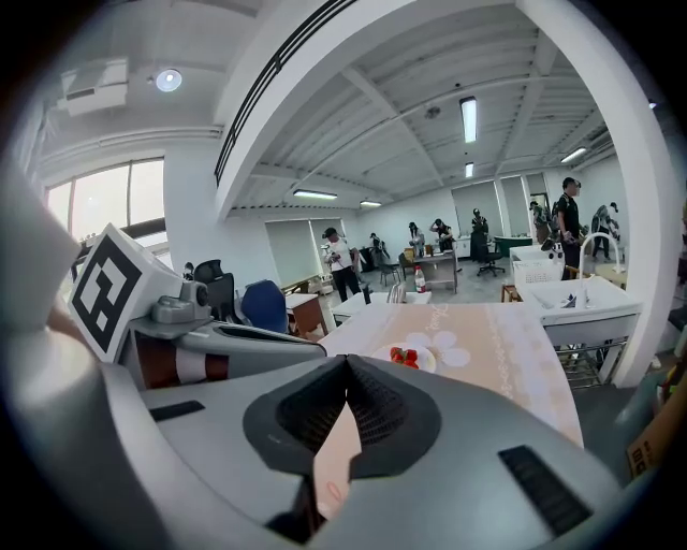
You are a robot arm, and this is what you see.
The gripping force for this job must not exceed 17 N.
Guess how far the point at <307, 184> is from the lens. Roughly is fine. 10 ft
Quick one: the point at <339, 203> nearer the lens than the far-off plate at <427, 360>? nope
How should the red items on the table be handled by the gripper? They should be grasped gently and lifted slowly to avoid crushing or dropping them.
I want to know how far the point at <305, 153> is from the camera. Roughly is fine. 7 ft
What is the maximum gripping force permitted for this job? 17 N.
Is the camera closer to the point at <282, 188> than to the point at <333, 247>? nope
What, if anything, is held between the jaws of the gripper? Nothing.
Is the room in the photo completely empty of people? No, several people are present.
